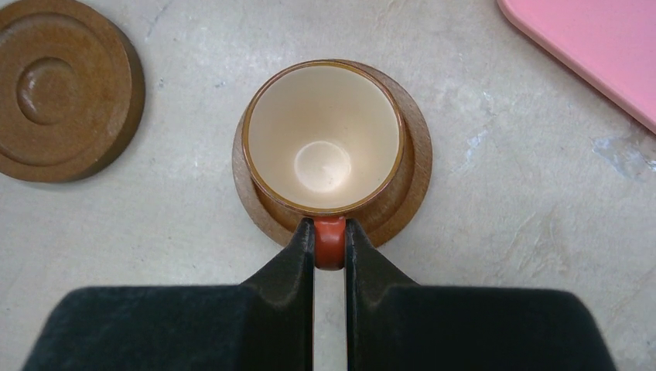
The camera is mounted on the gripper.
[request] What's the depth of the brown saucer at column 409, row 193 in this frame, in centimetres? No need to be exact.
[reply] The camera is 18 centimetres from the brown saucer at column 409, row 193.
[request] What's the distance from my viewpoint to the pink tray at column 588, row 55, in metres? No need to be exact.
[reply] About 0.18 metres from the camera.
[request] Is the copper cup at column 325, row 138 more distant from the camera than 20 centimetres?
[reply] no
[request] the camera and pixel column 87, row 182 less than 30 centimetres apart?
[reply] yes
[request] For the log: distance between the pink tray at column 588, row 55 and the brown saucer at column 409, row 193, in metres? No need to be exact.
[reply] My estimate is 0.13 metres.
